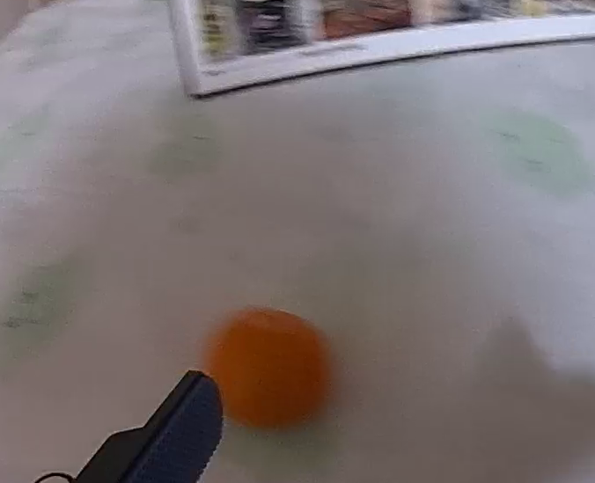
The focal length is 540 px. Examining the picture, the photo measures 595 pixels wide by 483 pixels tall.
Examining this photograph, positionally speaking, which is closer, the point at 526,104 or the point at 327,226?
the point at 327,226

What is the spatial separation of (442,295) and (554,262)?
47 mm

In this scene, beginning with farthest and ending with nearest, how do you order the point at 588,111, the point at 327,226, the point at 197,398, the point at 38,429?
the point at 588,111 > the point at 327,226 > the point at 38,429 > the point at 197,398

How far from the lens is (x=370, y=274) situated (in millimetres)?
208

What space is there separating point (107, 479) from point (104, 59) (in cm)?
39.4

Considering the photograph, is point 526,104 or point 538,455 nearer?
point 538,455

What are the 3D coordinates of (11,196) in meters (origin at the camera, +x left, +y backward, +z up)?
(0.178, -0.298, 0.024)

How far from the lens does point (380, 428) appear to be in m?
0.16

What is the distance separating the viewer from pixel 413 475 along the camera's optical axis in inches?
5.96

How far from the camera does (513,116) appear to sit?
26.0 cm

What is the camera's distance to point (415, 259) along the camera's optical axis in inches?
8.21

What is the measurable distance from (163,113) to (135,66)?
0.09 meters

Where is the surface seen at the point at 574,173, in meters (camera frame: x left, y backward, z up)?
(-0.126, -0.224, 0.031)

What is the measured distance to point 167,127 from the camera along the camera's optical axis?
1.021 ft

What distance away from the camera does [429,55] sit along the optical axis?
314 millimetres

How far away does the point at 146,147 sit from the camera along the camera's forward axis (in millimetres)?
301

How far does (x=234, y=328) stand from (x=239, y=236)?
78mm

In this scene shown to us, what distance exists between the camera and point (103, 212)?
26.8cm

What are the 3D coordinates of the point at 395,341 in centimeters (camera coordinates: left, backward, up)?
(-3.4, -18.5, -3.5)

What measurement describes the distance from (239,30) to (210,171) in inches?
3.72

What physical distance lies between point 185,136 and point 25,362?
5.97 inches

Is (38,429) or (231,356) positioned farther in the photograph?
(38,429)

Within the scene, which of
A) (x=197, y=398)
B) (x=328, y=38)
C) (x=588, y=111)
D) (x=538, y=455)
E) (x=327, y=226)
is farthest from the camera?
(x=328, y=38)
